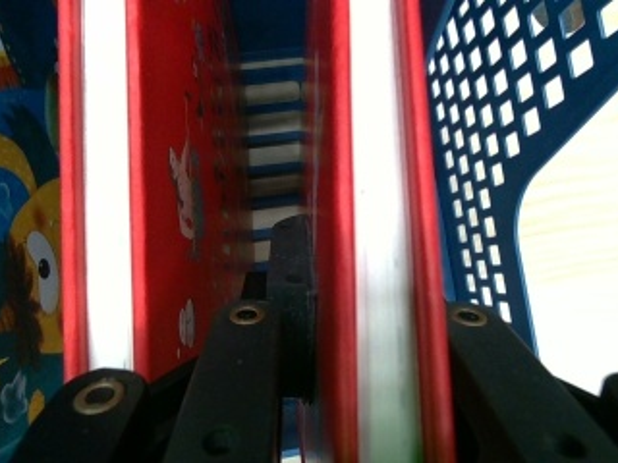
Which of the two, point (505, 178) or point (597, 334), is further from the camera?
The farther one is point (597, 334).
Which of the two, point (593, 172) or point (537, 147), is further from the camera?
The farther one is point (593, 172).
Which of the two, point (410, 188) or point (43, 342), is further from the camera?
The farther one is point (43, 342).
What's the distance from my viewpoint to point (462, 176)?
I'd estimate 0.282 m.
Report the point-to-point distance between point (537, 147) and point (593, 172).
Approximately 0.180 m.
